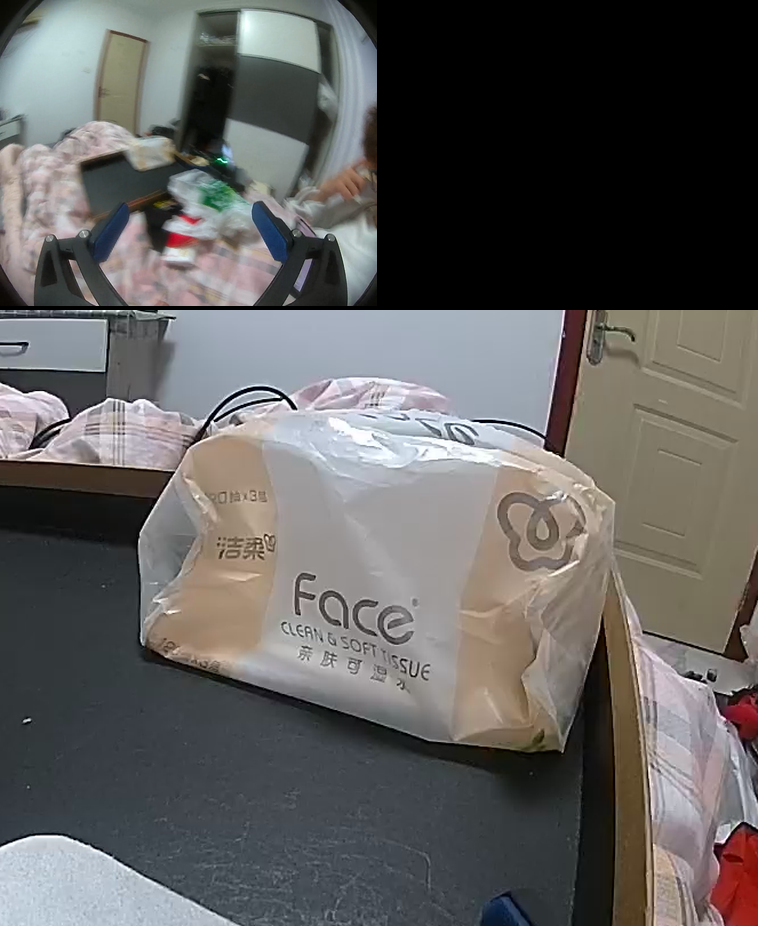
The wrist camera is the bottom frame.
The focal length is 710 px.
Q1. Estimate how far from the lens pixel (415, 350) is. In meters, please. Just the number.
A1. 2.07

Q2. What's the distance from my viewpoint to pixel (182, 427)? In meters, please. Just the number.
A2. 0.54

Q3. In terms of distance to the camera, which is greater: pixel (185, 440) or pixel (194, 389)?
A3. pixel (194, 389)

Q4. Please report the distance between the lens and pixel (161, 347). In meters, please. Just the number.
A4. 2.03

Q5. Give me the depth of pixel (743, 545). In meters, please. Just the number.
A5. 2.20

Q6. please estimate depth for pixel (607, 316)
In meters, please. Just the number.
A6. 1.97

